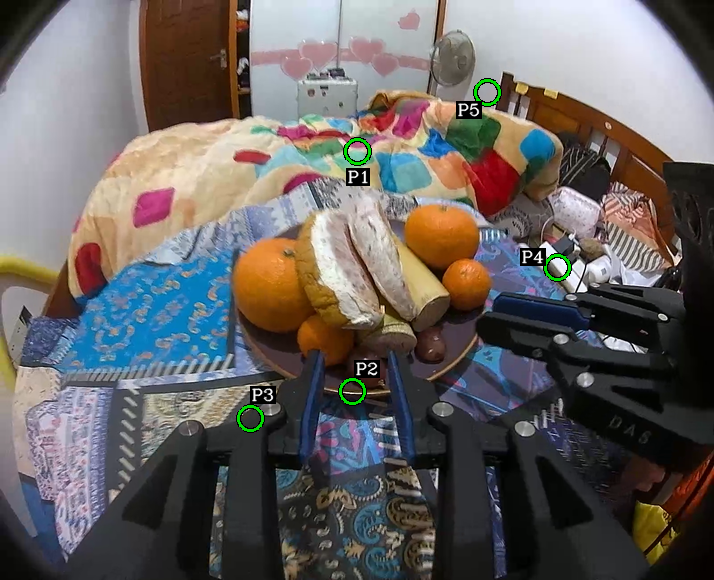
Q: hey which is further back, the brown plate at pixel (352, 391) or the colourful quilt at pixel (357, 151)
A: colourful quilt
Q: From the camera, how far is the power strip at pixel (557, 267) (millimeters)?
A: 536
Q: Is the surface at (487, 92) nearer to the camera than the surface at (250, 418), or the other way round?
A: surface at (250, 418)
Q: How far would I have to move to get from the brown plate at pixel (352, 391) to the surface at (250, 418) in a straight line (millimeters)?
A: 80
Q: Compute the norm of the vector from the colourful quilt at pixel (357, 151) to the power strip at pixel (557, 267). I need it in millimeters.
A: 546
